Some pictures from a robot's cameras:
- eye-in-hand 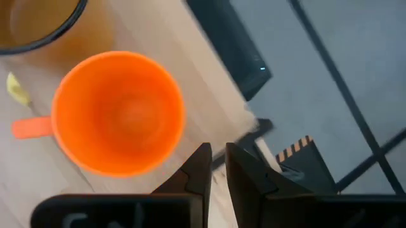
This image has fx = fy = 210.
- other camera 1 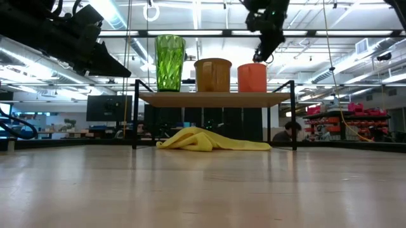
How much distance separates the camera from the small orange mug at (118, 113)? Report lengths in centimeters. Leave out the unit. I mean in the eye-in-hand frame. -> 17.1
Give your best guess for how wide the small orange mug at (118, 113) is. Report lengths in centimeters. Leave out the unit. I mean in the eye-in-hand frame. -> 8.2
